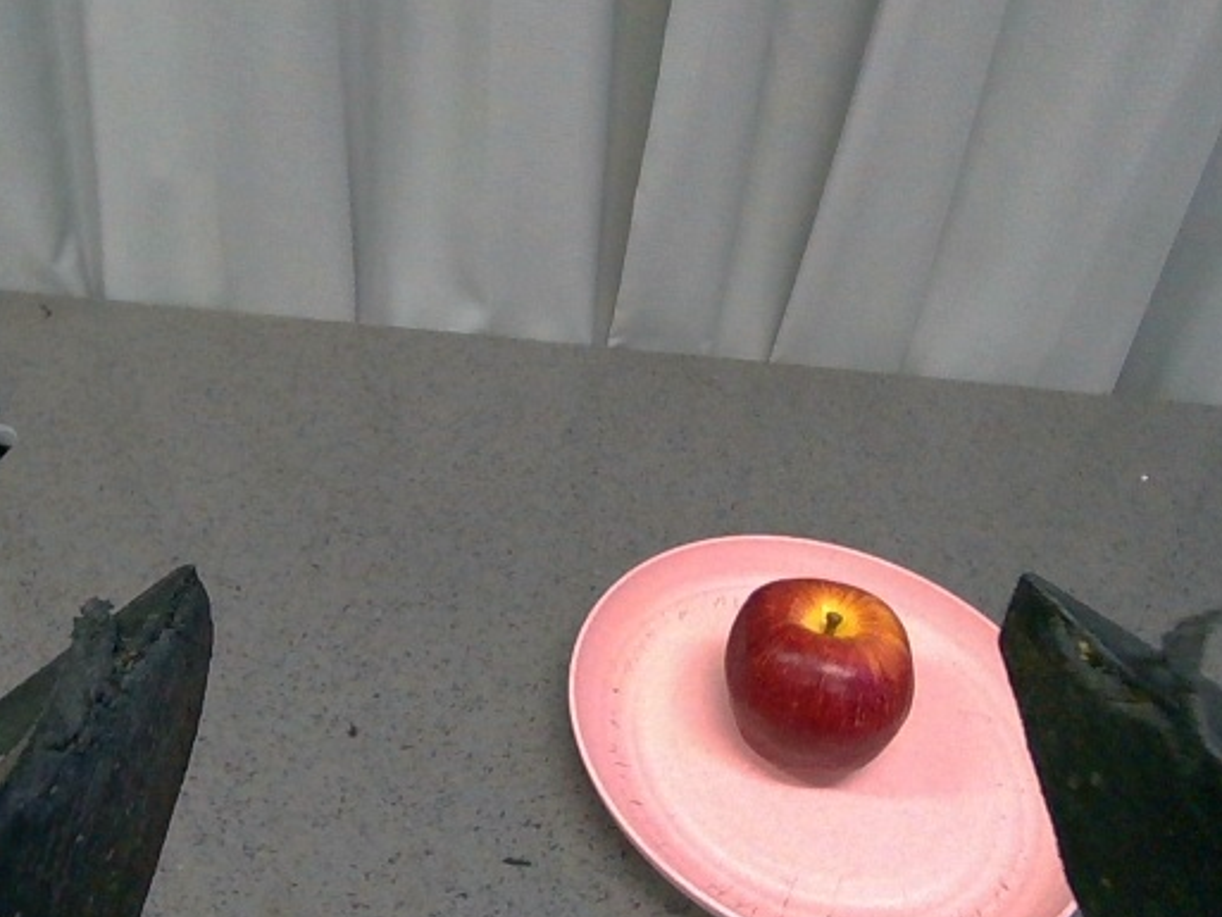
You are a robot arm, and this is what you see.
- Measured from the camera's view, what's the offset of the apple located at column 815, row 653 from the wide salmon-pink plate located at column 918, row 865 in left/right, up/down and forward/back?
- Left 0.041 m, up 0.085 m and forward 0.003 m
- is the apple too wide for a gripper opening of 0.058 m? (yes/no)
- Yes
